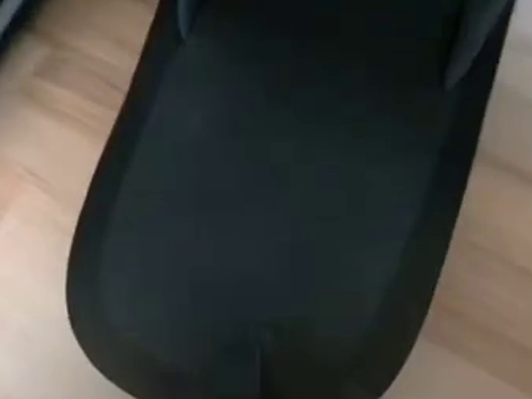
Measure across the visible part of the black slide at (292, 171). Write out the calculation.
Actual span: about 8.6 cm
Edge pixels: (118, 121), (455, 218)
Span in the image = sqrt((455 - 118)^2 + (218 - 121)^2) = 351 px
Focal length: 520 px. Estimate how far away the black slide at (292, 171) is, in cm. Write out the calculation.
Depth = focal length * actual span / span in the image = 520 * 8.6 / 351 = 12.7 cm
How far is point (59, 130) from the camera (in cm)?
14.6
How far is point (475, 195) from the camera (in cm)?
12.3
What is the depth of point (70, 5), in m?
0.16
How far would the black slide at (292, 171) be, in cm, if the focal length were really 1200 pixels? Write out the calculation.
Depth = focal length * actual span / span in the image = 1200 * 8.6 / 351 = 29.4 cm
